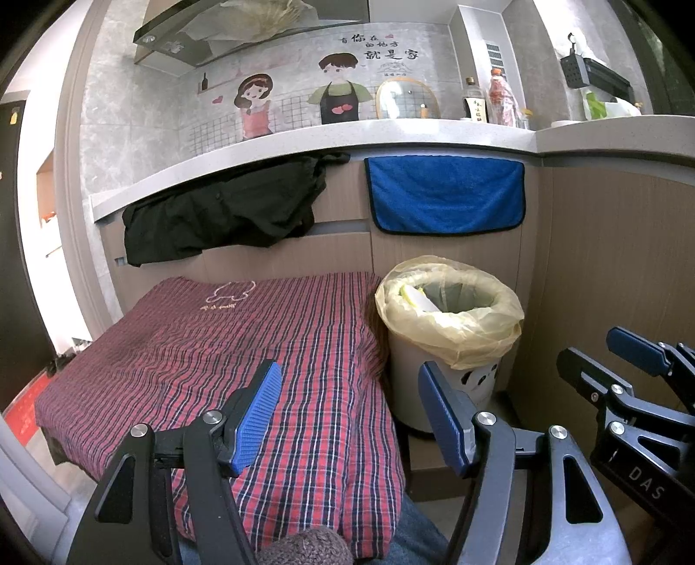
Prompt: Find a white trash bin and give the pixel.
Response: (406, 374)

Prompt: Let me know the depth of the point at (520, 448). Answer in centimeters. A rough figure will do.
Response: approx. 6 centimeters

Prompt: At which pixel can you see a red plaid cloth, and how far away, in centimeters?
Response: (216, 348), 36 centimeters

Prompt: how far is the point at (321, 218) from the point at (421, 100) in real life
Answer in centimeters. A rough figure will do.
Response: approx. 76 centimeters

